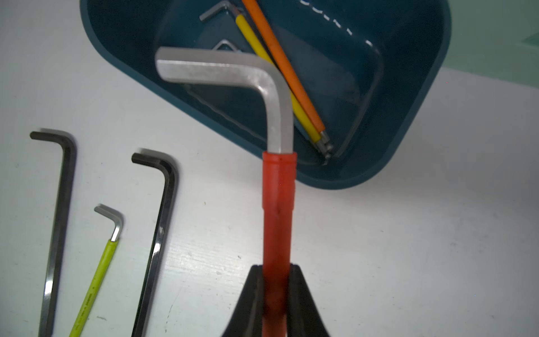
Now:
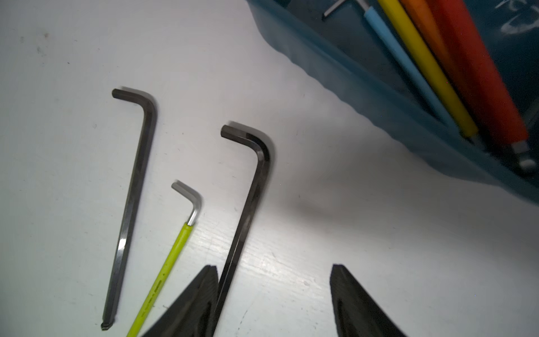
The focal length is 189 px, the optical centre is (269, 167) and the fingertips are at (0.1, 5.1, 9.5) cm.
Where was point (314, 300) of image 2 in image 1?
[226, 285]
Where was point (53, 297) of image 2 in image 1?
out of view
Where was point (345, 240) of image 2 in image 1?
[245, 232]
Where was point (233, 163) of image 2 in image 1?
[147, 183]
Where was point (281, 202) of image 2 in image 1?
[190, 210]
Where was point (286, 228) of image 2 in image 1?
[197, 231]
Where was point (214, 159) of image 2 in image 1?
[131, 182]
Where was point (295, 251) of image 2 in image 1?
[207, 248]
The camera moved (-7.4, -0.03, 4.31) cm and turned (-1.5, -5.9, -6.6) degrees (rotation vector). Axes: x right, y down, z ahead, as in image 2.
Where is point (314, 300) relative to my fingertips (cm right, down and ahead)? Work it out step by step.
Same point in image 1: (226, 285)
Lens distortion: small
Corrected for the turn = (226, 285) rotated by (1.5, 5.9, 6.6) degrees = (234, 271)
Shift in x = 234 − 314 = -80 px
Pixels from centre = 234 − 269 = -35 px
Depth = (focal length × move right − pixels from centre × move ahead) ÷ shift = (189 × (-7.4) − (-35) × 4.31) ÷ (-80) = (-1398.6 − (-150.85)) ÷ (-80) = -1247.75 ÷ (-80) = 15.6 cm
Right of the camera ≈ 3.7 cm
Down from the camera ≈ 10.2 cm
From the fingertips = (right, down, depth) − fingertips = (3.7, 10.2, 15.6) − (0.1, 5.1, 9.5) = (3.6, 5.1, 6.1) cm
If I closed now, would that point be between the fingertips? no
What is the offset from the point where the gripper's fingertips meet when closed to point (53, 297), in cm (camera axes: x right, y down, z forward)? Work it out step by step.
Same point in image 1: out of view, so can't triangulate
Depth ≈ 18.2 cm
Right of the camera ≈ -20.9 cm
Down from the camera ≈ 11.7 cm
From the fingertips = (right, down, depth) − fingertips = (-20.9, 11.7, 18.2) − (0.1, 5.1, 9.5) = (-21.0, 6.6, 8.7) cm
If I closed now, would that point be between the fingertips? no
